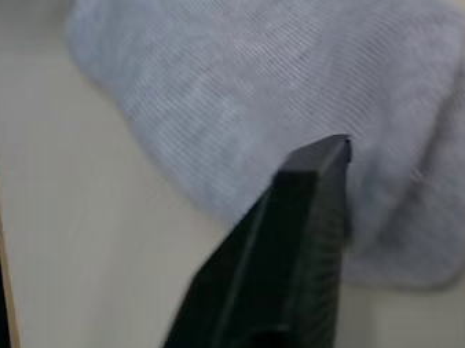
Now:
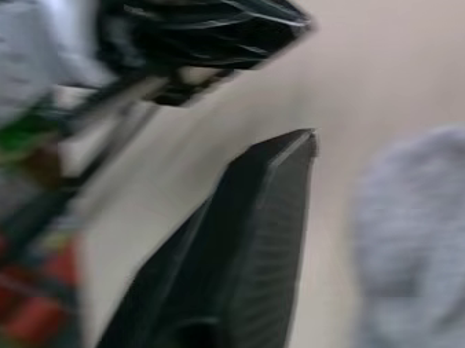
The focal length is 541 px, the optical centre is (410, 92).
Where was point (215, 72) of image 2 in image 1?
moved
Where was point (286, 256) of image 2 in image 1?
on the gripper
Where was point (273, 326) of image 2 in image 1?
on the gripper
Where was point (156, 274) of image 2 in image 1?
on the gripper
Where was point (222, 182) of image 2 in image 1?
on the gripper
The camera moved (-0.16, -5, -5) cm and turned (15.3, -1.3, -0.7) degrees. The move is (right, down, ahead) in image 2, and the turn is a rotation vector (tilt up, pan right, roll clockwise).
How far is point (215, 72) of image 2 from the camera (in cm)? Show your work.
Match in image 1: it moved, so can't triangulate
Depth by eye ≈ 26.3 cm
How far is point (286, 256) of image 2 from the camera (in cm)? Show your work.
Match in image 1: it moves with the camera, so can't triangulate
Depth by eye ≈ 7.8 cm
